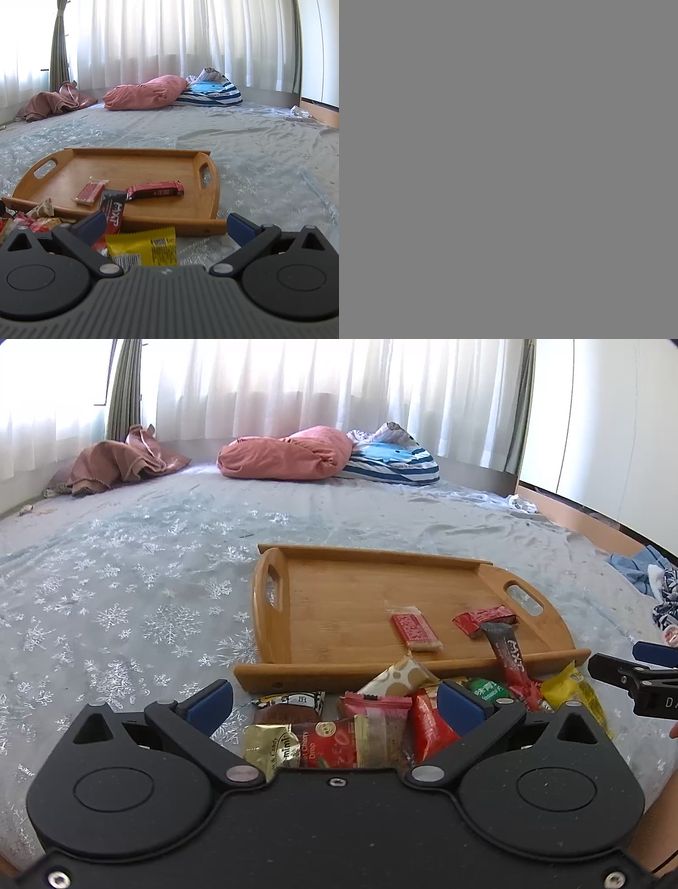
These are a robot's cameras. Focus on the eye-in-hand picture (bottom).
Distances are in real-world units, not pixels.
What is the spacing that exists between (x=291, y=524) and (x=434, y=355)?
61.45 inches

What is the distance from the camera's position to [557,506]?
1.189 m

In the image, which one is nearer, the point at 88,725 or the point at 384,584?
the point at 88,725

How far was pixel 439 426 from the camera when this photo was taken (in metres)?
1.502

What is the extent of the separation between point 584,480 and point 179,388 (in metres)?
2.054

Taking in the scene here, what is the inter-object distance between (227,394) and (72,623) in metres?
1.591

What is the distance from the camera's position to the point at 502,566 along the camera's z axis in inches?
21.72

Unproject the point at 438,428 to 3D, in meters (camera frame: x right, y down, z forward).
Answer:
(0.563, -0.998, 1.507)

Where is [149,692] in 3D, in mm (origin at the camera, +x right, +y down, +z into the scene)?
(-141, 64, 199)

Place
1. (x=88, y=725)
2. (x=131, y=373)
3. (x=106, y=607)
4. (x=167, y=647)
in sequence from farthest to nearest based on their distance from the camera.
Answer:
(x=131, y=373)
(x=106, y=607)
(x=167, y=647)
(x=88, y=725)

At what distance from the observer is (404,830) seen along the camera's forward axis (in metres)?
0.044

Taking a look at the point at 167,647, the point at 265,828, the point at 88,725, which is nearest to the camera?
the point at 265,828

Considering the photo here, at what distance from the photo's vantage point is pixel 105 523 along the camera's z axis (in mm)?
521

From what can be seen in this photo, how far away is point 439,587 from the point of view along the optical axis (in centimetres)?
40.6

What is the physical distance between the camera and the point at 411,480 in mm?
1289

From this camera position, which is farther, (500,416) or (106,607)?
(500,416)

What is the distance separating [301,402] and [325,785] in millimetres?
1766

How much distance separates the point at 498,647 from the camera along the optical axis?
248mm

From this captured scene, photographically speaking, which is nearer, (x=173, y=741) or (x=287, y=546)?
(x=173, y=741)

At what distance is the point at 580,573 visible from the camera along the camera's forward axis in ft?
1.941

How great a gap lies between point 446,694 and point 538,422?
5.994 ft

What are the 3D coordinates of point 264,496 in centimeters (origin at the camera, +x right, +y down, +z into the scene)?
(-19.8, -29.8, 80.5)

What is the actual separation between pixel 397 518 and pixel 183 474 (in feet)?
3.038
